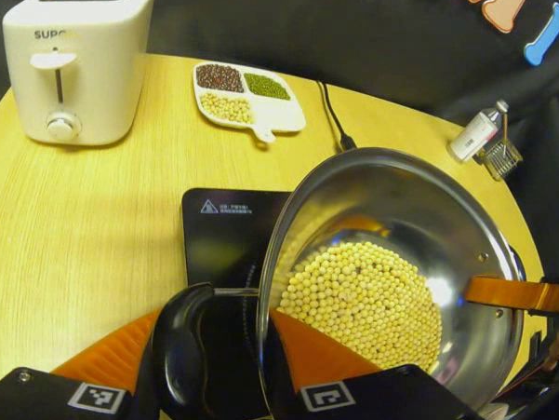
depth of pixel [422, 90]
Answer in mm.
592

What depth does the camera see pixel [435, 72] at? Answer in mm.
541

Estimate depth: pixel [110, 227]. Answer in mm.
215

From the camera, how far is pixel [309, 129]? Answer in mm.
407

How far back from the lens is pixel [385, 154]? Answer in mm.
189

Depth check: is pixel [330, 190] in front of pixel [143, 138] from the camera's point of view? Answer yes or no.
yes

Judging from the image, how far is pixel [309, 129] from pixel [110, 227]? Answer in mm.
302

